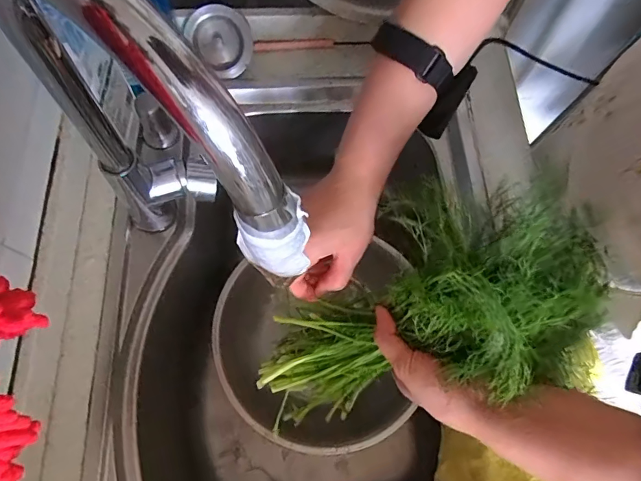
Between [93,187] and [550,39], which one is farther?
[550,39]

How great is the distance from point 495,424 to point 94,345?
380 mm

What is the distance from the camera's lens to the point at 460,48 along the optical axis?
361 millimetres

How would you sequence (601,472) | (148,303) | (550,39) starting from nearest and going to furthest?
1. (601,472)
2. (148,303)
3. (550,39)

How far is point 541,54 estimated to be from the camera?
992mm

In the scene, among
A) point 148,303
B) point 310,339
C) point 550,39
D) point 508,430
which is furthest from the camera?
point 550,39

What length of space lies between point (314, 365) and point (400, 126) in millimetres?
232

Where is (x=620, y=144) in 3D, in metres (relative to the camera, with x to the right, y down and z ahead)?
(0.268, -0.086, 0.388)

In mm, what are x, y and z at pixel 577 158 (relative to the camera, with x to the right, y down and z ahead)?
(275, -88, 462)

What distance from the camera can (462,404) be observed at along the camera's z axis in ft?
1.03

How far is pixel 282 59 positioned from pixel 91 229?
32.1 centimetres

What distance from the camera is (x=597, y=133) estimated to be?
1.411 ft

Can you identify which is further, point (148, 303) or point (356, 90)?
point (356, 90)

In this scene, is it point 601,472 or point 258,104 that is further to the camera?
point 258,104

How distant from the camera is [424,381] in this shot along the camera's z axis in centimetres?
32.5

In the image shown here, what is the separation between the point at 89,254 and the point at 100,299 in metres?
0.05

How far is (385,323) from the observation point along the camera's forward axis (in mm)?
368

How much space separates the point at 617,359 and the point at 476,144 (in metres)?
0.31

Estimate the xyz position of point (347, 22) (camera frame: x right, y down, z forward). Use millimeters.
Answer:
(34, -276, 537)

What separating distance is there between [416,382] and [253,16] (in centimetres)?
46.7

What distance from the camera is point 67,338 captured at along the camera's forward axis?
1.412 ft

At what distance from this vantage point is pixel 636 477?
25.9cm

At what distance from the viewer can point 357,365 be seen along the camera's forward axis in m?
0.38
